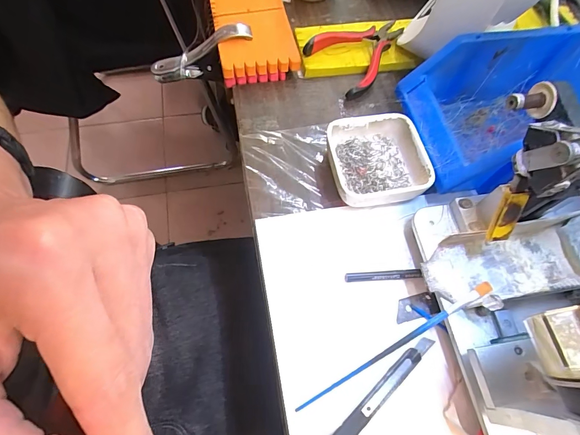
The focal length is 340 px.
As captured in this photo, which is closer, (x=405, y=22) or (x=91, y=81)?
(x=405, y=22)

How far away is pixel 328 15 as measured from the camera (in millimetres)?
421

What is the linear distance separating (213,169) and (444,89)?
900 mm

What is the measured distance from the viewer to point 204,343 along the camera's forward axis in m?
0.351

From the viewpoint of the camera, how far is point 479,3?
0.279 m

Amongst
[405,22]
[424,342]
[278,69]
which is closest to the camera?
[424,342]

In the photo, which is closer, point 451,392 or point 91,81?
point 451,392

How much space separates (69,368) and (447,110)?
35.7 cm

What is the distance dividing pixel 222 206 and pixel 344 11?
795 mm

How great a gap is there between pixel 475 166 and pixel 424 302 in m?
0.114

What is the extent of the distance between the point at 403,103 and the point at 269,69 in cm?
14.1

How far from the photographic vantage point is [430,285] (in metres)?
0.250

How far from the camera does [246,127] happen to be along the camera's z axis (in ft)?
1.112

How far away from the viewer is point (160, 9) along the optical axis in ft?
2.140

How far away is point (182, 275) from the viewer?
38.8cm

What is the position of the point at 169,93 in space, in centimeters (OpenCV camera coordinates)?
(-43.5, -44.6, 123.1)

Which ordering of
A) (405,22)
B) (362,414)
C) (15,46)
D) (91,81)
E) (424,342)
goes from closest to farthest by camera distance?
(362,414)
(424,342)
(405,22)
(15,46)
(91,81)

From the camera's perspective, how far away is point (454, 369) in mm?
253

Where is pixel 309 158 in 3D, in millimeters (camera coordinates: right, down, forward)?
(18, -56, 327)

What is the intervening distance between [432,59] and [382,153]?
90 millimetres

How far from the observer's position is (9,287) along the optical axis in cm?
8.3

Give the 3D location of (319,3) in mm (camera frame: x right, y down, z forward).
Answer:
(37, -271, 433)

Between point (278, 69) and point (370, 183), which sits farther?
point (278, 69)
